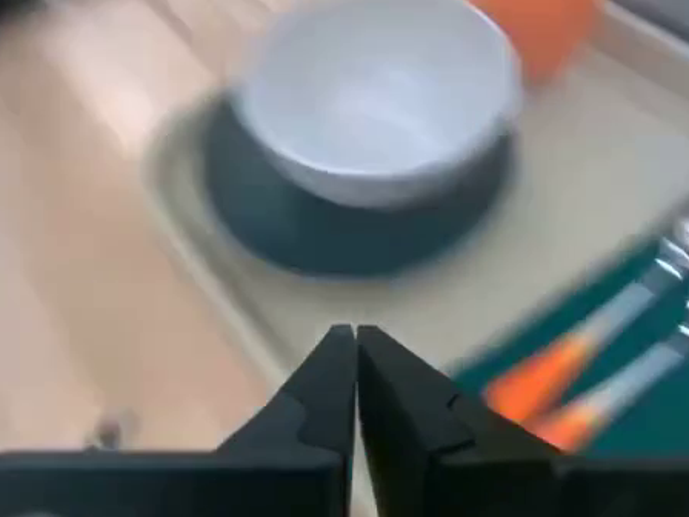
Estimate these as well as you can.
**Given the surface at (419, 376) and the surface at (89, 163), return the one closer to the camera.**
The surface at (419, 376).

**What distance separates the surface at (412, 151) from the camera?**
Approx. 30.7 centimetres.

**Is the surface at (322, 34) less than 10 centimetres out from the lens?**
No.

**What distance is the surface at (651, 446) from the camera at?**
Approx. 24.2 centimetres.

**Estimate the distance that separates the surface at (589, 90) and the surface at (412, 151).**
Approx. 14.8 centimetres.

